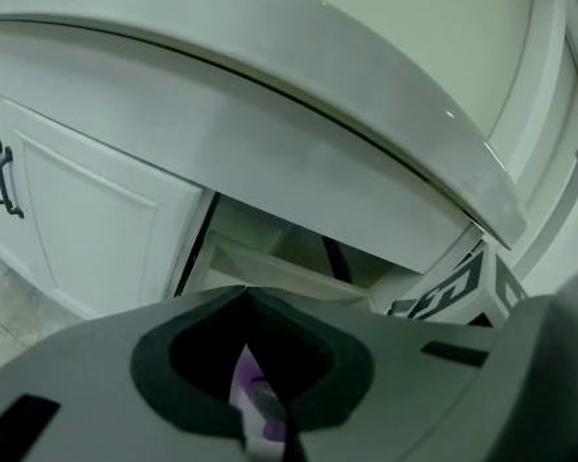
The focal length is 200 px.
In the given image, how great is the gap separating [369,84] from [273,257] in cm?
20.4

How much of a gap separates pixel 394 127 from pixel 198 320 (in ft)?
0.43

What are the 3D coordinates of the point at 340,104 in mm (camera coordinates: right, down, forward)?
(29, -62, 88)

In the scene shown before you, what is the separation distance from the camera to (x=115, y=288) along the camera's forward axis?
0.755 feet

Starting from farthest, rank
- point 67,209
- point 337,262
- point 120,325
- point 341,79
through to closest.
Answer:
point 337,262 > point 67,209 > point 341,79 > point 120,325

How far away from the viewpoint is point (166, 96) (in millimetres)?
99

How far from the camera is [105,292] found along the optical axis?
0.24 metres

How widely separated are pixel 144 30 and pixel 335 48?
0.322ft

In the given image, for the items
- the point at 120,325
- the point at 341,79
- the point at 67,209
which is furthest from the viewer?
the point at 67,209

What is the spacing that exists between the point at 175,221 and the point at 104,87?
13.2 cm

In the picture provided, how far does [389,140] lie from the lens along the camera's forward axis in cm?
10.4

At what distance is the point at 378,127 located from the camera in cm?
9.8

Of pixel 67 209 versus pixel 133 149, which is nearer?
pixel 133 149

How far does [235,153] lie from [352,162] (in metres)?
0.09

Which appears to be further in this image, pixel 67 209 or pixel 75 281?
pixel 75 281

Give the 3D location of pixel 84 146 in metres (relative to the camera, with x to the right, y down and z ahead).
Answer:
(-0.177, -0.067, 0.106)

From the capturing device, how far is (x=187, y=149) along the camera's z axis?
0.410 feet

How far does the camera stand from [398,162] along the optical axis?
0.15 m

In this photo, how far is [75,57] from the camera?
59 mm

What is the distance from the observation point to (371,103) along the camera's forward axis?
0.292 ft

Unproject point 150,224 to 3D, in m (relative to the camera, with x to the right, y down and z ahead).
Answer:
(-0.132, -0.002, 0.164)

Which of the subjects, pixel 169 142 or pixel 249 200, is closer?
pixel 169 142

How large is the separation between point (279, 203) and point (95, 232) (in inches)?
8.47
